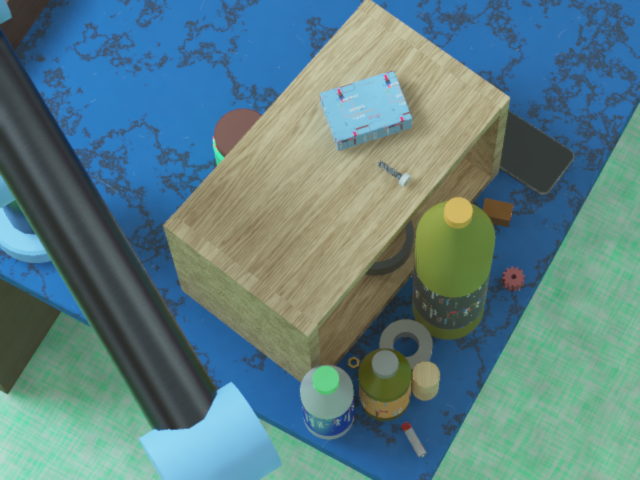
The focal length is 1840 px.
Query: When you look at this photo, can you tell me which of the two, the bolt at (395, 173) or the point at (28, 385), is positioned farther away from the camera that took it?
Result: point at (28, 385)
Query: Give the depth of the bottle at (327, 401) relative to the camera. I need it in m. Digits only.
Result: 2.09
Query: Which one is more distant from the lens: the point at (105, 67) or the point at (86, 342)?
Result: point at (86, 342)
Query: please estimate depth for the point at (18, 213)
I need it in m. Digits only.
Result: 2.20
